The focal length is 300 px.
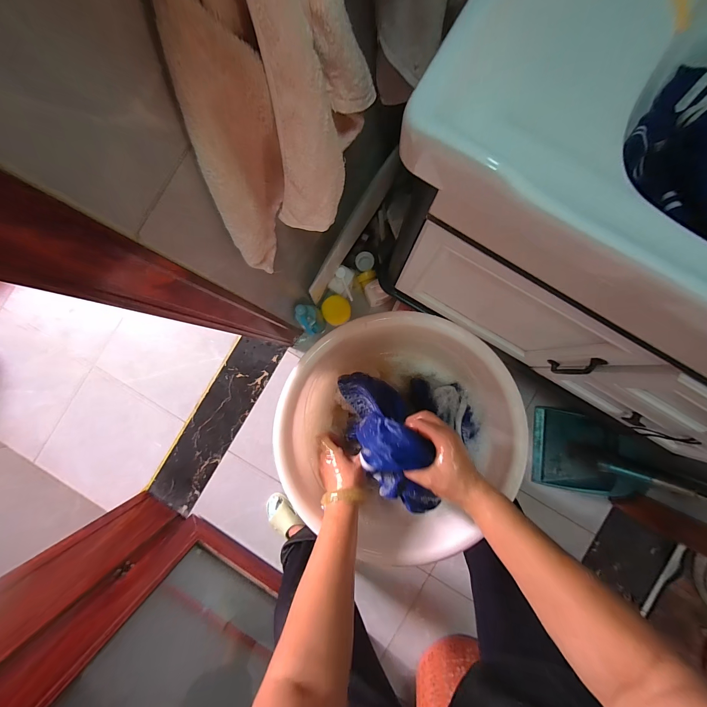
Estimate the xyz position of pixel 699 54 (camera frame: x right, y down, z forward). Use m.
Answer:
(0.343, -0.296, 0.299)

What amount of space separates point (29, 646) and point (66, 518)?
1.778 ft

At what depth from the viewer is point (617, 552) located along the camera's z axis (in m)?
0.92

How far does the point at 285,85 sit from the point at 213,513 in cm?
115.1

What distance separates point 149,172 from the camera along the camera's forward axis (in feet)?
0.80

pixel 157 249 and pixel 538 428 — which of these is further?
pixel 538 428

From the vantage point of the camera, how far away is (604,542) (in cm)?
93.0

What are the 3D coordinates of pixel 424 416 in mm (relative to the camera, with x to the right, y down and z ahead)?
(94, 83, 396)

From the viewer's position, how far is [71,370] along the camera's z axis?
3.338ft

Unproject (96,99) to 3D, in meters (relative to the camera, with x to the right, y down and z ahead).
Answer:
(-0.159, -0.157, 0.187)

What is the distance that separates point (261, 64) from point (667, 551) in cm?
146.9

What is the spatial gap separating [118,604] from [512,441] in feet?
2.84

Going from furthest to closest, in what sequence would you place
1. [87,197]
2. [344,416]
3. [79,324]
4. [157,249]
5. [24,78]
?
[79,324] → [344,416] → [157,249] → [87,197] → [24,78]

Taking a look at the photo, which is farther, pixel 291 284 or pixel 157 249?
pixel 291 284

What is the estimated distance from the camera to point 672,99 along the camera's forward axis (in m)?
0.30

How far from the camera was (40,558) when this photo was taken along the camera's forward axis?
678 mm

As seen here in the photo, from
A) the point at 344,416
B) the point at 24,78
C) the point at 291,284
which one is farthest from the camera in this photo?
the point at 291,284

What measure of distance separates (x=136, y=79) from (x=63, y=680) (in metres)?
0.86

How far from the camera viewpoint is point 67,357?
1.01 meters

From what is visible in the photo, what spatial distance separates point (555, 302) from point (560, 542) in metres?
0.97

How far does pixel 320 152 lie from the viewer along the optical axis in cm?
29.6

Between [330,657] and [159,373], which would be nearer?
[330,657]

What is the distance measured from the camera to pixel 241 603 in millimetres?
930
